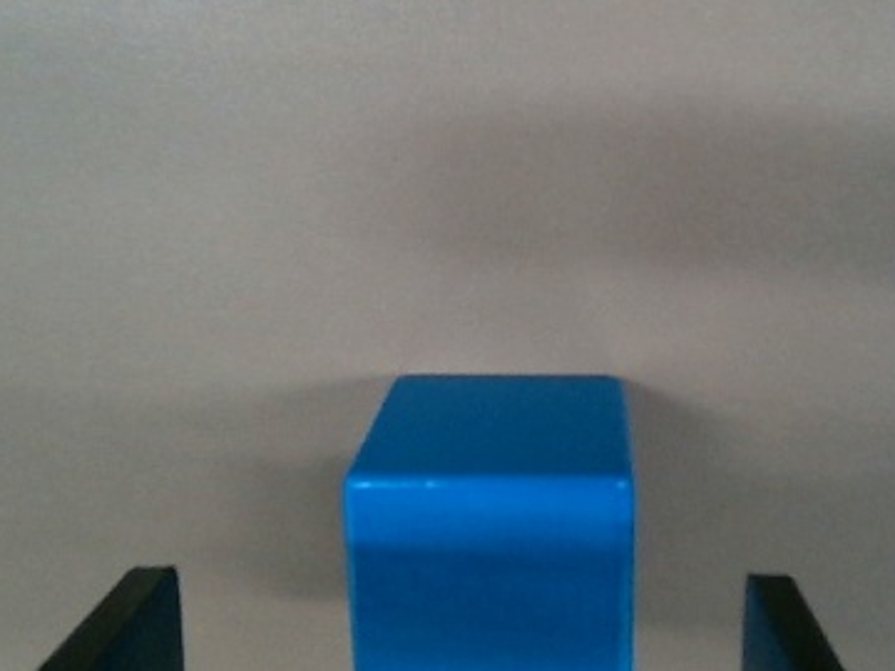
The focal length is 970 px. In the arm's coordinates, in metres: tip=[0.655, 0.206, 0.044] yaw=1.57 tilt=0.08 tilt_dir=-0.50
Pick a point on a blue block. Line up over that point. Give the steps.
Blue block: pixel (488, 493)
Where the gripper would land: (472, 597)
Error right in the picture ~ 0.004 m
Error up in the picture ~ 0.021 m
Picture right, in the arm's axes = (cos(yaw), sin(yaw)) = (cos(1.57), sin(1.57)) = (0.001, 1.000)
Picture up, in the arm's axes = (-sin(yaw), cos(yaw)) = (-1.000, 0.001)
Move = error right * picture right + error up * picture up = 0.004 * (0.001, 1.000) + 0.021 * (-1.000, 0.001) = (-0.021, 0.004) m
Goal = tip + move = (0.655, 0.206) + (-0.021, 0.004) = (0.634, 0.210) m
Distance to move = sqrt((-0.021)**2 + 0.004**2) = 0.021 m
Lined up before moving (within 0.02 m)? 0.021 >= 0.02, so no
